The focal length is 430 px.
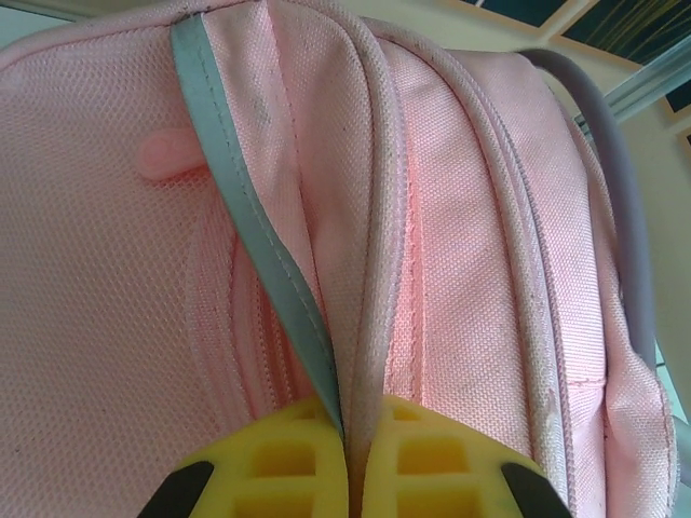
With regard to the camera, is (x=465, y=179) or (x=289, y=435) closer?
(x=289, y=435)

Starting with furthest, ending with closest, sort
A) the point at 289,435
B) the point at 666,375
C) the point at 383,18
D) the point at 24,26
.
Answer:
1. the point at 666,375
2. the point at 383,18
3. the point at 24,26
4. the point at 289,435

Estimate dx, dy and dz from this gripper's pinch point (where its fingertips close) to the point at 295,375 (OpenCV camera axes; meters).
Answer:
(-0.012, -0.009, 0.001)

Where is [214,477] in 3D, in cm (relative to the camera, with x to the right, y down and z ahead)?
(-1.8, 3.1, 6.0)

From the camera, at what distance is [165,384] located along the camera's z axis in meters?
0.103

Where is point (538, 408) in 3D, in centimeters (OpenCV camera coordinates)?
(4.6, 3.4, 9.9)

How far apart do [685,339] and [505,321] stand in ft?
2.378

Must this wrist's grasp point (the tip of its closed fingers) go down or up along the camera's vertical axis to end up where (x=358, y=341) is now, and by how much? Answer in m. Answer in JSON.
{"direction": "up", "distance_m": 0.019}

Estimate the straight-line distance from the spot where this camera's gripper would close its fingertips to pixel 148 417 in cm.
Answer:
4.9

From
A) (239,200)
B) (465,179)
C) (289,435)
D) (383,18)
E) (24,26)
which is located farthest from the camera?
(383,18)

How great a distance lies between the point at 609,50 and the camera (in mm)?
601

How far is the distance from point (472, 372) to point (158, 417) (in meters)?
0.076

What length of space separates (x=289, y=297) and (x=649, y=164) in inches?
31.77

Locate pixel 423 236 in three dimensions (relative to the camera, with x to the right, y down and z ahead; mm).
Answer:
(20, -6, 107)

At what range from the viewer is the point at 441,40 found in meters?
0.519

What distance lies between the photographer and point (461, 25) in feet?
1.646

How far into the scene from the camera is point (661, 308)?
2.147 ft

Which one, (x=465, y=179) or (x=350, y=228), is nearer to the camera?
(x=350, y=228)

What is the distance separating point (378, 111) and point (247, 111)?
0.032 meters

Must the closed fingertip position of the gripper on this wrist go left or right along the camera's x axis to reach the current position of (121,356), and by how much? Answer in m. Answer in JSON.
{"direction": "left", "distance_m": 0.056}

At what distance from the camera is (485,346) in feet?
0.337

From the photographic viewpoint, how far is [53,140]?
0.378ft

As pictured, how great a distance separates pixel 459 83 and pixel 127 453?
128 millimetres

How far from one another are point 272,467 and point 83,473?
5.9 centimetres

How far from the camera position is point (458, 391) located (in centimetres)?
10.0

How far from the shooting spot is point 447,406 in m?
0.099
